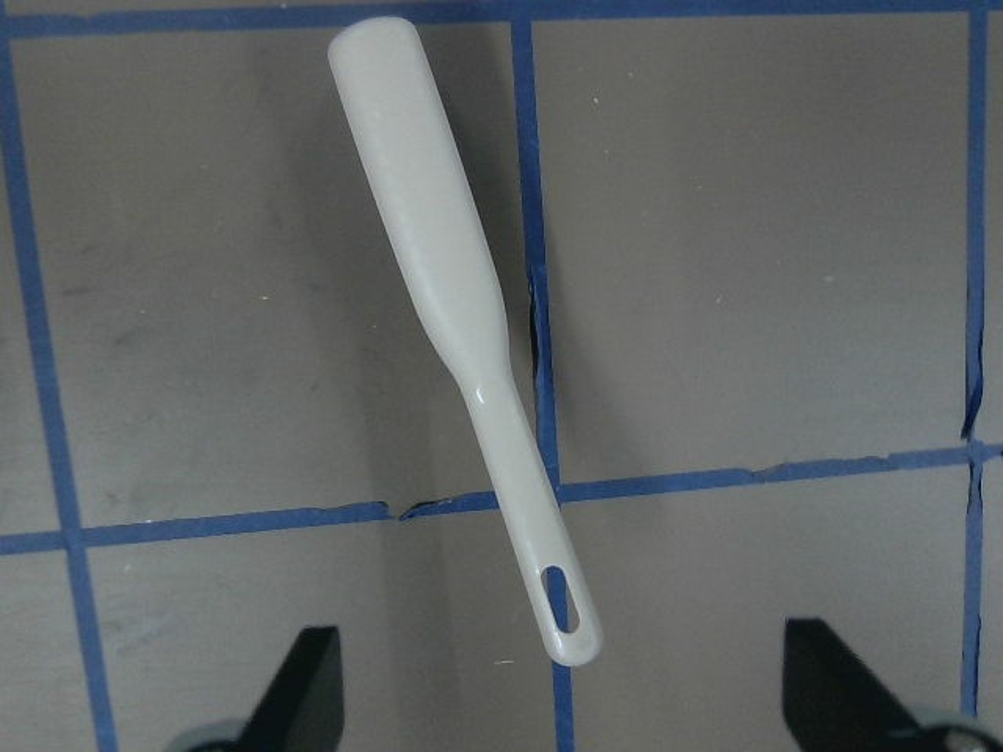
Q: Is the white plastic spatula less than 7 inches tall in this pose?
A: yes
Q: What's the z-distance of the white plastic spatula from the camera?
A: about 12.3 inches
